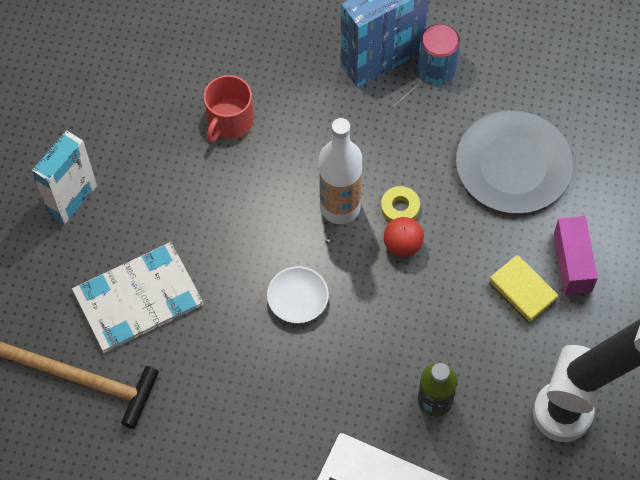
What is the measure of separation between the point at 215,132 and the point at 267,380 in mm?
502

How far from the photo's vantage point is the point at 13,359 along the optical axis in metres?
2.655

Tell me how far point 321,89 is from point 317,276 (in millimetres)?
406

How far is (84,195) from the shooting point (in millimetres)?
2795

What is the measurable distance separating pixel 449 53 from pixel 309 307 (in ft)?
1.807

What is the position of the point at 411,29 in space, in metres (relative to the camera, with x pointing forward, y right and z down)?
(2.839, 0.173, -0.399)

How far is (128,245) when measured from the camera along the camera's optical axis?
2.769 meters

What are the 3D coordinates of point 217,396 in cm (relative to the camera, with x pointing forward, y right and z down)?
(264.1, -18.1, 27.6)

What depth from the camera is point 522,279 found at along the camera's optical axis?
270.5 cm

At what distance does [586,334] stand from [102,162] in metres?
0.958

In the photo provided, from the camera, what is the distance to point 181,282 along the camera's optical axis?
2721mm

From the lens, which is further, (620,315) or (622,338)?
(620,315)

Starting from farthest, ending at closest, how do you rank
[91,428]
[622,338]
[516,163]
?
[516,163] > [91,428] > [622,338]

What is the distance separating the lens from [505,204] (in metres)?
2.783

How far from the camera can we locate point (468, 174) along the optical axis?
2.811 m

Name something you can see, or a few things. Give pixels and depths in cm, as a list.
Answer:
- sponge (523, 289): 269.7 cm

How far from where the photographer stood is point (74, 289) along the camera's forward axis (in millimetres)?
2717

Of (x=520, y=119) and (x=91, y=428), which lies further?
(x=520, y=119)
